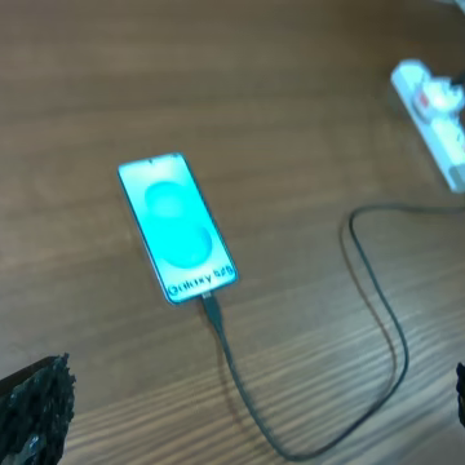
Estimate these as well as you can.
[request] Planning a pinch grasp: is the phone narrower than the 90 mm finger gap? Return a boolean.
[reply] true
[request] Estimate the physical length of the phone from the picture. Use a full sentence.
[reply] Based on the photo, the length of the phone is estimated at 145 mm.
